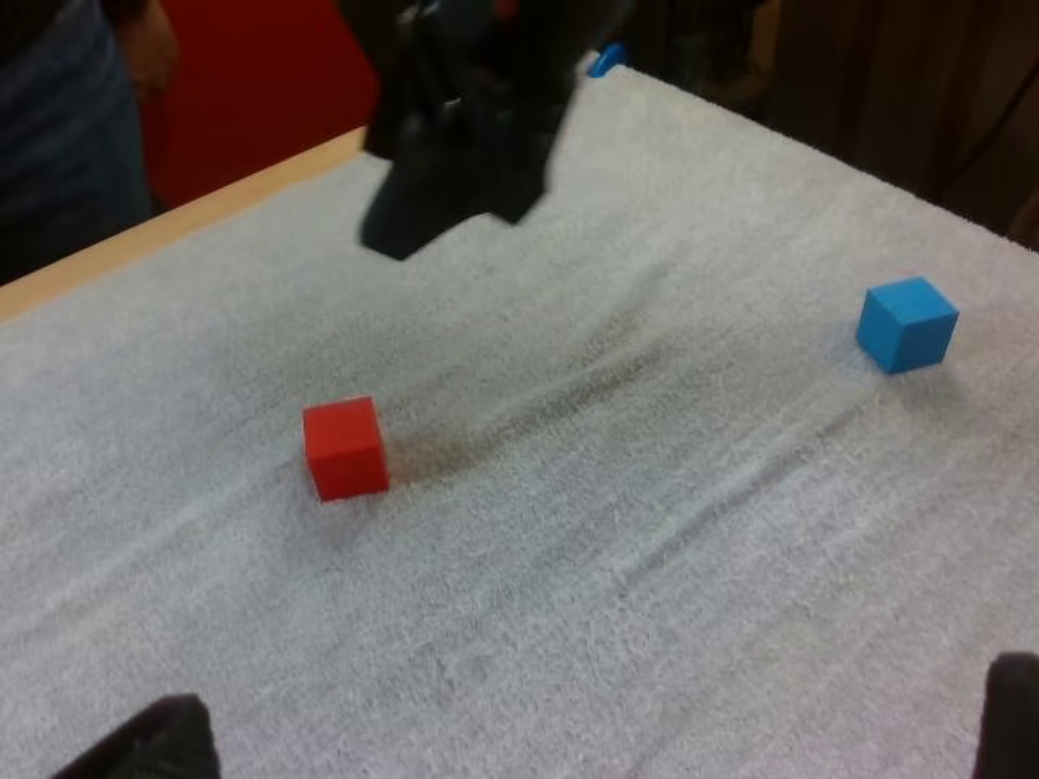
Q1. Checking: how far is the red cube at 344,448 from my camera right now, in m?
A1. 0.510 metres

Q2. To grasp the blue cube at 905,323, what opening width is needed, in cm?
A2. 6.1 centimetres

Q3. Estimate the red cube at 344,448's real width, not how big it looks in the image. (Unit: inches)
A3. 1.6 inches

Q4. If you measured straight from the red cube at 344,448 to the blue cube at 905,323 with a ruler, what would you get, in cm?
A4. 33.0 centimetres

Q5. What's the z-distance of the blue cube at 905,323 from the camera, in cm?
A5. 58.2 centimetres

